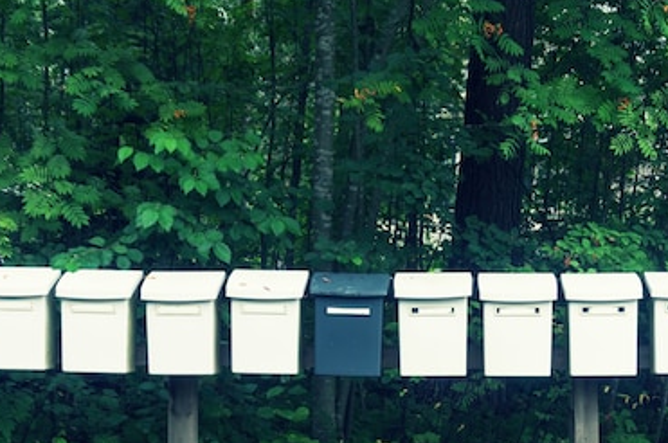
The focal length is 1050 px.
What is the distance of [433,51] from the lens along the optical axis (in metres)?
6.95

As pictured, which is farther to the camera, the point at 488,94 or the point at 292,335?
the point at 488,94

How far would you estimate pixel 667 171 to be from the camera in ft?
25.1

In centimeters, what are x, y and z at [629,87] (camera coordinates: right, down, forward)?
(185, -84, 650)

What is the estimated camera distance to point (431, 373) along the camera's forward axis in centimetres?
587

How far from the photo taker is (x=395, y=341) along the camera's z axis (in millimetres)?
6845

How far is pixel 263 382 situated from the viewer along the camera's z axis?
739cm

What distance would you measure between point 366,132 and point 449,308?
1.78 m

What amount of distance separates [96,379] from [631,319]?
12.1ft

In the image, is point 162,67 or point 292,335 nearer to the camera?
point 292,335

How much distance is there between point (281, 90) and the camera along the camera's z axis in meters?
7.61

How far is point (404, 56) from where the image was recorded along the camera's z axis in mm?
6817

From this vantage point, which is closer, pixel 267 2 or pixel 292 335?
pixel 292 335

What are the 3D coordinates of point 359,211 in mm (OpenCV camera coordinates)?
(180, -70, 7432)

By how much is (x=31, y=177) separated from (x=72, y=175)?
0.37 m

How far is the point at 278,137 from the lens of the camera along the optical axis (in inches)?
304

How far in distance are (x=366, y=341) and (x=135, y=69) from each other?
2374 millimetres

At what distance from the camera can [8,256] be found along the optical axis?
649 centimetres

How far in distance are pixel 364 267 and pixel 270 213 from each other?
2.40 ft

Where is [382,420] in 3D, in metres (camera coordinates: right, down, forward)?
(0.34, 1.41, 7.39)

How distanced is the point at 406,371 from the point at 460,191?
221 centimetres
